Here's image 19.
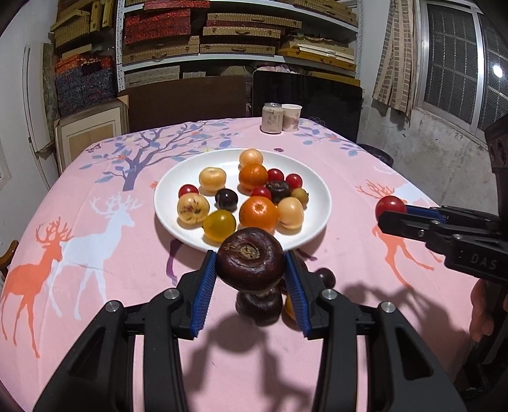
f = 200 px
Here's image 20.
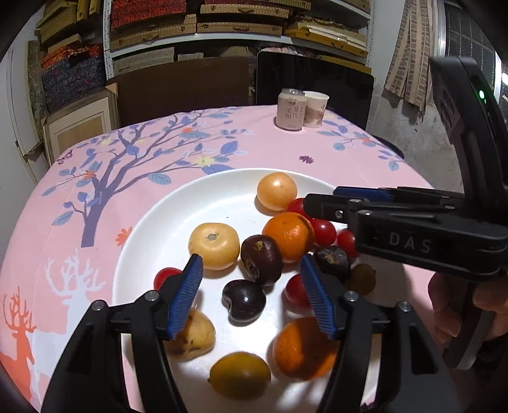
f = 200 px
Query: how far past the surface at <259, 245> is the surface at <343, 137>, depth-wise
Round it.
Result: Seen from the camera, the surface at <343, 137> lies further off than the surface at <259, 245> by about 11 inches.
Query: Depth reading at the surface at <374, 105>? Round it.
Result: From the viewpoint of this photo, the surface at <374, 105> is 50 inches away.
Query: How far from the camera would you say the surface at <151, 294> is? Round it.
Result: The distance between the camera and the surface at <151, 294> comes out to 3 inches.
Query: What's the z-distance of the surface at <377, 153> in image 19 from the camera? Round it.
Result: Seen from the camera, the surface at <377, 153> in image 19 lies at a depth of 55 inches.
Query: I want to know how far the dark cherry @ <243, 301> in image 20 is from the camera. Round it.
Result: In camera coordinates, the dark cherry @ <243, 301> in image 20 has a depth of 5 inches.
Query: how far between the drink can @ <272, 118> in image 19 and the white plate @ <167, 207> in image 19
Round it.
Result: Measured in 3D, the distance from the drink can @ <272, 118> in image 19 to the white plate @ <167, 207> in image 19 is 17 inches.
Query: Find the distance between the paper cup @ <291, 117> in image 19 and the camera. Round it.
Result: The paper cup @ <291, 117> in image 19 appears at a camera distance of 23 inches.
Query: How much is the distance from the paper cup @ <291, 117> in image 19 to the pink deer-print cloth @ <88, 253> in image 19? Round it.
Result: The Euclidean distance from the paper cup @ <291, 117> in image 19 to the pink deer-print cloth @ <88, 253> in image 19 measures 25 inches.
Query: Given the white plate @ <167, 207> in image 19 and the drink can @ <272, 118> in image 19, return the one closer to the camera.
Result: Looking at the white plate @ <167, 207> in image 19 and the drink can @ <272, 118> in image 19, what sits nearer the lens is the white plate.
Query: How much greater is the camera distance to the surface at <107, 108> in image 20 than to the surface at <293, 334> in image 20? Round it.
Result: Subtracting the depth of the surface at <293, 334> in image 20 from that of the surface at <107, 108> in image 20 gives 28 inches.
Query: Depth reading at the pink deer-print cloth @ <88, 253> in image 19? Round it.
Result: The distance between the lens and the pink deer-print cloth @ <88, 253> in image 19 is 8 inches.
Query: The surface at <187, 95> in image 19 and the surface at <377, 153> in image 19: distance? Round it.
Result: The vector from the surface at <187, 95> in image 19 to the surface at <377, 153> in image 19 has a length of 59 inches.
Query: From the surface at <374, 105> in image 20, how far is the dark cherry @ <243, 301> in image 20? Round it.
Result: Straight-line distance, the surface at <374, 105> in image 20 to the dark cherry @ <243, 301> in image 20: 72 inches.
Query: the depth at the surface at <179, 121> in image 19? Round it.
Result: Along the camera's viewing axis, the surface at <179, 121> in image 19 is 49 inches out.
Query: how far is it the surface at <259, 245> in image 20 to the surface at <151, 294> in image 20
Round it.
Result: The distance separating the surface at <259, 245> in image 20 and the surface at <151, 294> in image 20 is roughly 3 inches.
